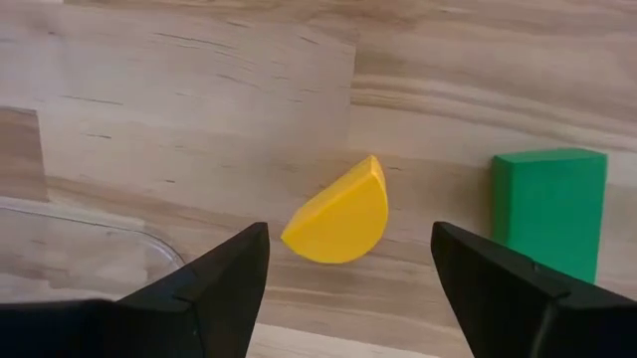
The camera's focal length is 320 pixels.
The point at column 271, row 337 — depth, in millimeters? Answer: 156
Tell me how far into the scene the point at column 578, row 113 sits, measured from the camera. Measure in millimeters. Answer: 115
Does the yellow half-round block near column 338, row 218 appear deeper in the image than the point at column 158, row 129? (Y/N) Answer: N
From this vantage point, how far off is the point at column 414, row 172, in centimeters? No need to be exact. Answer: 13
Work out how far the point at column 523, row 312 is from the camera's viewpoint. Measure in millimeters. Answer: 66
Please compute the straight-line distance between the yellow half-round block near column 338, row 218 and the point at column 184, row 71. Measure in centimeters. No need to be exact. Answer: 8
